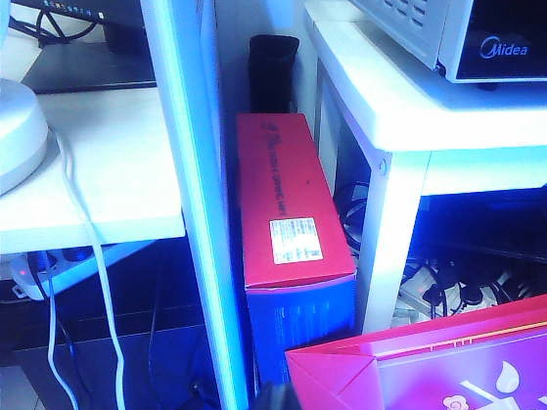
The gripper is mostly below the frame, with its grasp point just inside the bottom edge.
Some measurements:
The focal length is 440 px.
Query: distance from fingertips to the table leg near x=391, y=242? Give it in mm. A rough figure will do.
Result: 385 mm
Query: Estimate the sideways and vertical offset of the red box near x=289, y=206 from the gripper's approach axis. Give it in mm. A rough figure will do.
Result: left: 33 mm, down: 166 mm
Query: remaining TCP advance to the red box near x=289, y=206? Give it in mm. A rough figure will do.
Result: 391 mm
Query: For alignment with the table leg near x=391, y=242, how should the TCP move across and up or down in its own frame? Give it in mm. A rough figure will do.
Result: right: 81 mm, down: 176 mm
